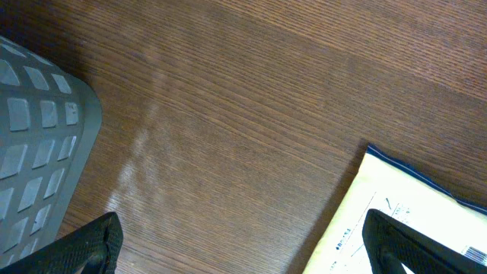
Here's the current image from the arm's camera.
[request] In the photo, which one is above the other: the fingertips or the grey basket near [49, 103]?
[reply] the grey basket near [49, 103]
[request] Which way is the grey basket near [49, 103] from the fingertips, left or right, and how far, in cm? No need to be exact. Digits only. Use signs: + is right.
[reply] -14
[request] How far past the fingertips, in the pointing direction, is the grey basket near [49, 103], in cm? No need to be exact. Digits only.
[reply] 10
